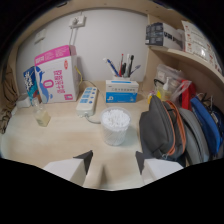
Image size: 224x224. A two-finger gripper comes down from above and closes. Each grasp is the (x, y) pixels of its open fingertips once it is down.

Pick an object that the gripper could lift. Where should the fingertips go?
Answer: [[98, 123], [131, 126]]

